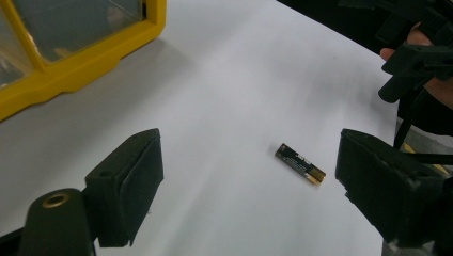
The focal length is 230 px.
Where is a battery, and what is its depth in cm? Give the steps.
Position in the image: (286, 155)
Edges: (278, 148), (322, 181)
Size in pixels = sqrt((322 - 278)^2 + (181 - 148)^2) = 55 px
Actual size ≈ 5.0 cm
Distance from the camera = focal length * actual size / size in pixels = 230 * 5.0 / 55 = 20.9 cm
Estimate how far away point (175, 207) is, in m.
0.179
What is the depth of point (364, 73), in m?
0.362
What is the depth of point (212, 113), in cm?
23.9
